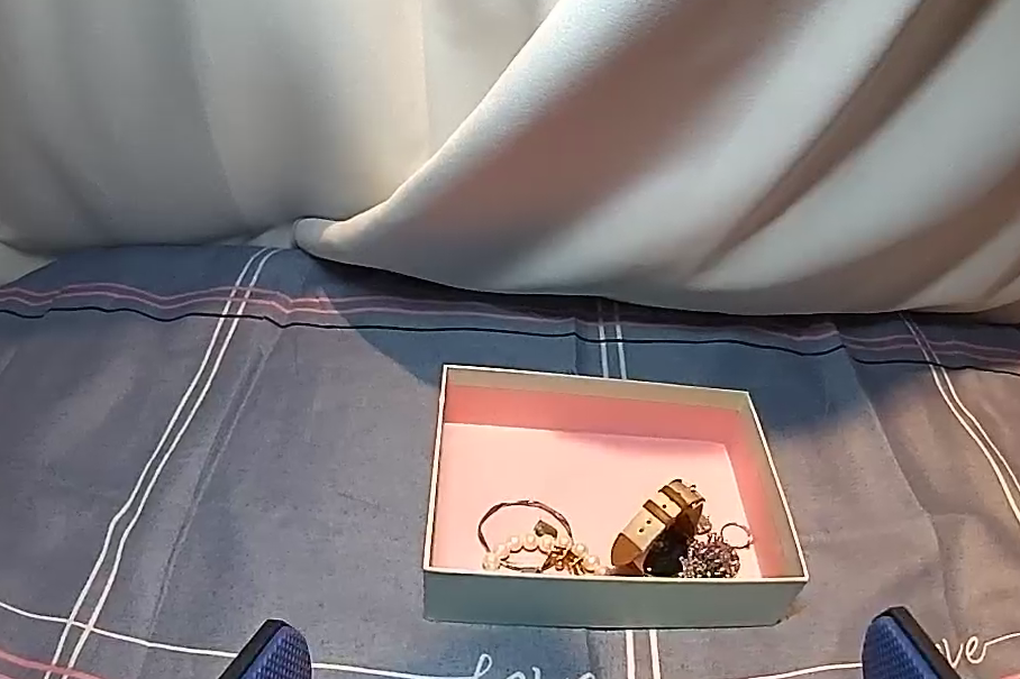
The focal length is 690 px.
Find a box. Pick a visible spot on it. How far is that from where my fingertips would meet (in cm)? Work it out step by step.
Where the fingertips would meet: at (586, 600), depth ≈ 13.1 cm
Box: at (579, 443), depth ≈ 45.5 cm
Ahead = object depth − fingertip depth = 45.5 − 13.1 = 32.4 cm
Right of the fingertips ≈ -0.5 cm
Down from the fingertips ≈ -2.0 cm
Straight-line distance = √(ahead² + right² + down²) = √(32.4² + (-0.5)² + (-2.0)²) = 32.5 cm
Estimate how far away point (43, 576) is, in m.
0.30
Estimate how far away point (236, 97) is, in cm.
40.2
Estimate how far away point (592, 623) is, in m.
0.35
